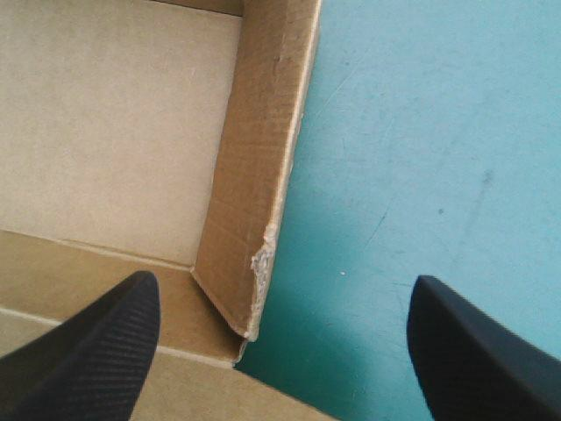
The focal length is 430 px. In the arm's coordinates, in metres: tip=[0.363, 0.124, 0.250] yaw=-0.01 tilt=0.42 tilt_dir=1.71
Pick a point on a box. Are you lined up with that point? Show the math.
Box: pixel (151, 114)
Where the gripper would land: (296, 251)
Offset right in the image: about -0.099 m
Offset up in the image: about 0.090 m
Image right, in the arm's axes = (cos(yaw), sin(yaw)) = (cos(-0.01), sin(-0.01)) = (1.000, -0.010)
Image up, in the arm's axes = (-sin(yaw), cos(yaw)) = (0.010, 1.000)
Move = offset right * image right + offset up * image up = -0.099 * (1.000, -0.010) + 0.090 * (0.010, 1.000) = (-0.098, 0.091) m
New position = tip + move = (0.363, 0.124) + (-0.098, 0.091) = (0.265, 0.215) m
Distance to move = sqrt((-0.098)^2 + 0.091^2) = 0.134 m
Lined up (within 0.02 m)? 0.134 >= 0.02, so no
